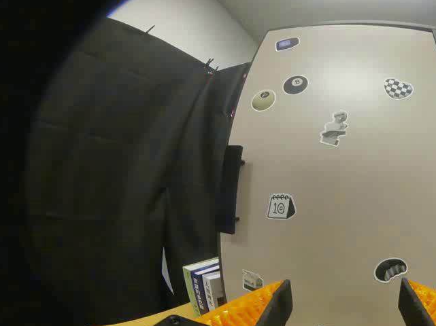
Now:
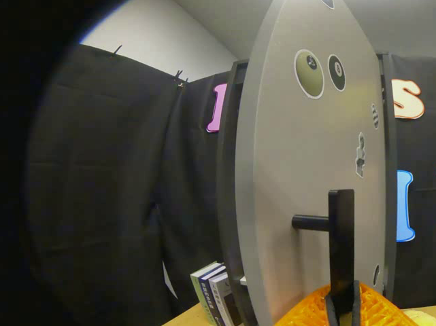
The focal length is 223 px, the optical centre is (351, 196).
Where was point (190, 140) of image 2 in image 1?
[212, 126]
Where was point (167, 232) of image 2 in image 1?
[177, 214]
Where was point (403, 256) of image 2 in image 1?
hidden
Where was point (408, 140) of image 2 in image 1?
out of view
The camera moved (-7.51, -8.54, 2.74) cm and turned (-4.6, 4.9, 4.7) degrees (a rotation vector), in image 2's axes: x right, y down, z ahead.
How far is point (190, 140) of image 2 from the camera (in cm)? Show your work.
In image 1: (212, 126)
Lens distortion: too large to triangulate
Estimated depth ~ 79.7 cm
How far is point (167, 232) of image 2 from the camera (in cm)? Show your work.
In image 1: (177, 214)
Lens distortion: too large to triangulate
Estimated depth ~ 78.9 cm
